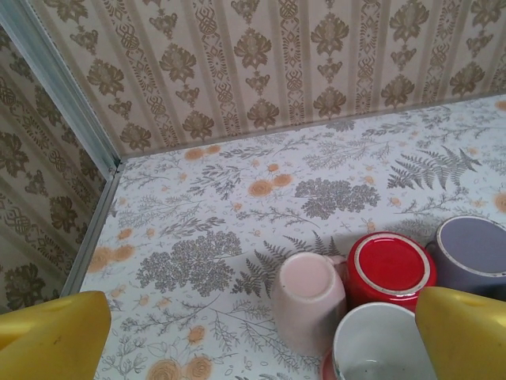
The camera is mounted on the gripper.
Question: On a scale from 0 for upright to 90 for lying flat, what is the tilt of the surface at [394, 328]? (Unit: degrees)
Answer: 21°

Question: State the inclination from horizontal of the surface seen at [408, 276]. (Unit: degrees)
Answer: 2°

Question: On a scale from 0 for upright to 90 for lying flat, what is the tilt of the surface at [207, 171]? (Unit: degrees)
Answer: 90°

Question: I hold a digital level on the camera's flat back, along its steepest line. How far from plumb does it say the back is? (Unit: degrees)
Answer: 44°

